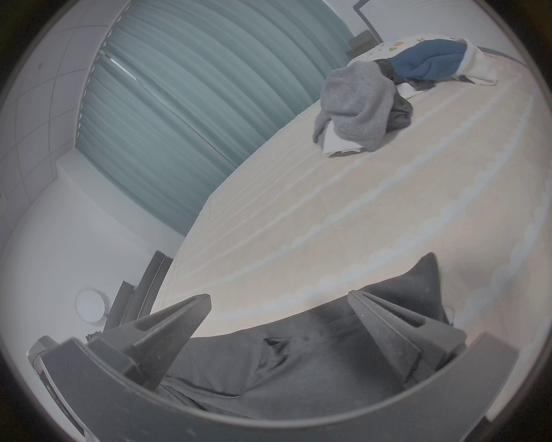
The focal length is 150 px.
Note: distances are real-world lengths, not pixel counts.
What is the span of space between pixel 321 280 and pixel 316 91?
146.9cm

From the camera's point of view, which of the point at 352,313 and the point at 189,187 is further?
the point at 189,187

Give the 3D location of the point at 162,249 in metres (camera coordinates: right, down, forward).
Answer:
(-1.748, 0.433, 1.941)

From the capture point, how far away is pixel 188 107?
1051 mm

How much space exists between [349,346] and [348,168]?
0.236m

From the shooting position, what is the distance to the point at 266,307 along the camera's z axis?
17.7 cm

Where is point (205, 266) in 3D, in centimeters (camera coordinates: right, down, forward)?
(-20.4, 13.1, 39.9)

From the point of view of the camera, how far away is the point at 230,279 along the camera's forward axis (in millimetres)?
272

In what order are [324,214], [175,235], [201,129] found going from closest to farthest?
[324,214] → [201,129] → [175,235]

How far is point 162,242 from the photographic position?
198.1 cm

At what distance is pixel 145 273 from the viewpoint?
1.605m

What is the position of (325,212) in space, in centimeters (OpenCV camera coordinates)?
(7.1, -1.3, 20.4)

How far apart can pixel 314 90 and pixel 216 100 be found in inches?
33.51

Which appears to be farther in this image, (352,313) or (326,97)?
(326,97)

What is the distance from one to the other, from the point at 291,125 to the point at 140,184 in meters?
2.125

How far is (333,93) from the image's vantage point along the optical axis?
0.219m

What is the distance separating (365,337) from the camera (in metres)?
0.081

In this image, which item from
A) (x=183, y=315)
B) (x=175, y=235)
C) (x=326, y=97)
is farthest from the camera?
(x=175, y=235)

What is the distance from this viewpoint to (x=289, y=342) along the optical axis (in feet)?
0.387

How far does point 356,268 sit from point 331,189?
0.435ft

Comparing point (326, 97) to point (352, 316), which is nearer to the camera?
point (352, 316)

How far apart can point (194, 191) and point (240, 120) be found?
103.2cm

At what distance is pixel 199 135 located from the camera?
1.253m
